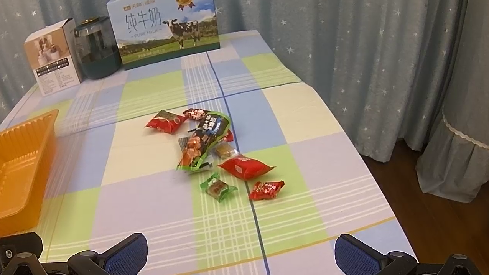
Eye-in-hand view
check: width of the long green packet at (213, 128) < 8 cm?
Yes.
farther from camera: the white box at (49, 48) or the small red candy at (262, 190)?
The white box.
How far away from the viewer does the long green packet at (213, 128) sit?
Approx. 42.4 cm.
